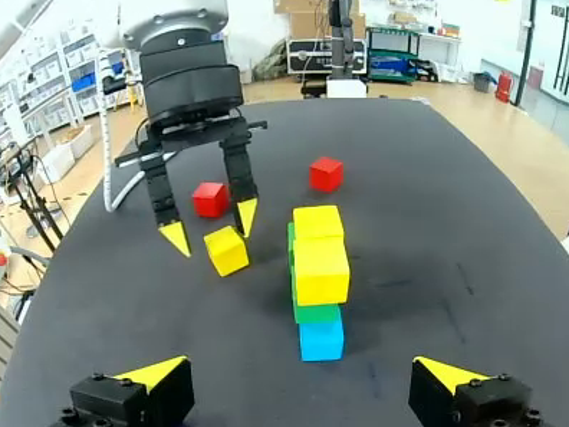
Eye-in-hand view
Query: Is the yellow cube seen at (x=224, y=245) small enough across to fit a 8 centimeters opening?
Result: Yes.
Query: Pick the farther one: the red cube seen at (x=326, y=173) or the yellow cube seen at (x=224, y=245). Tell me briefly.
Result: The red cube.
